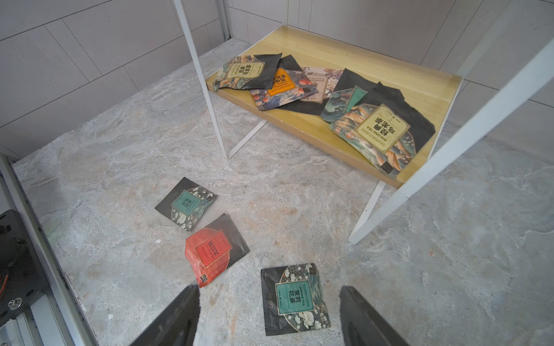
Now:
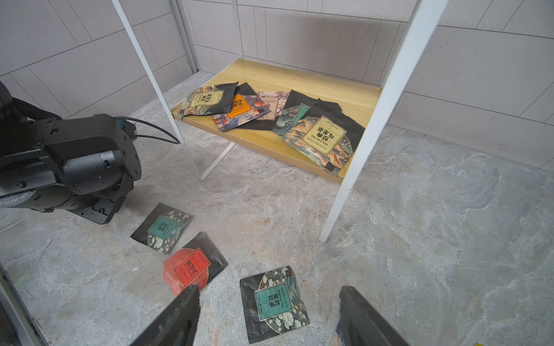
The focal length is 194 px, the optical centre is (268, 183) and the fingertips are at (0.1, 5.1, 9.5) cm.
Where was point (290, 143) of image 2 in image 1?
[341, 134]
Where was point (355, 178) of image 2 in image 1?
[419, 186]
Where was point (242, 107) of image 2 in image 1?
[285, 84]
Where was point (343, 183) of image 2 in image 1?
[402, 189]
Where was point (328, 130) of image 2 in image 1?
[388, 123]
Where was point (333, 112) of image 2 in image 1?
[395, 101]
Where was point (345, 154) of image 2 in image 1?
[407, 154]
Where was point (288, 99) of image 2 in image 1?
[341, 79]
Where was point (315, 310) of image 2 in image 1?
[337, 314]
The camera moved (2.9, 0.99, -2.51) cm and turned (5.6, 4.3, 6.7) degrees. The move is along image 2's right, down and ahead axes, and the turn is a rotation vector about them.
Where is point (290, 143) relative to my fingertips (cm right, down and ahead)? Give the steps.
In image 1: (341, 134)
Lens distortion: small
Without the rotation = (341, 134) rotated by (-5.6, -4.3, -6.7) degrees = (319, 148)
Disparity in x = 319 - 290 = 29 px
Pixels from centre = 319 - 268 = 51 px
Depth = (focal length * move right - pixels from centre * move ahead) / disparity = (194 * 2.9 - 51 * (-2.51)) / 29 = (562.6 - (-128.01)) / 29 = 690.61 / 29 = 23.8 cm
Right of the camera ~ 2.7 cm
Down from the camera ~ -4.5 cm
From the fingertips = (right, down, depth) - fingertips = (2.7, -4.5, 23.8) - (0.1, 5.1, 9.5) = (2.6, -9.6, 14.3) cm
Is that point where the fingertips would close? no
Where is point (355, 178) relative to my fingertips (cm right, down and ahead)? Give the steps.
In image 1: (419, 186)
Lens distortion: small
Without the rotation = (419, 186) rotated by (-5.6, -4.3, -6.7) degrees = (398, 188)
Disparity in x = 398 - 355 = 43 px
Pixels from centre = 398 - 268 = 130 px
Depth = (focal length * move right - pixels from centre * move ahead) / disparity = (194 * 2.9 - 130 * (-2.51)) / 43 = (562.6 - (-326.3)) / 43 = 888.9 / 43 = 20.7 cm
Right of the camera = (x - centre x) * depth / focal length = (355 - 268) * 20.7 / 194 = 9.3 cm
Down from the camera = (y - centre y) * depth / focal length = (178 - 183) * 20.7 / 194 = -0.5 cm
From the fingertips = (right, down, depth) - fingertips = (9.3, -0.5, 20.7) - (0.1, 5.1, 9.5) = (9.2, -5.6, 11.2) cm
Is that point where the fingertips would close? no
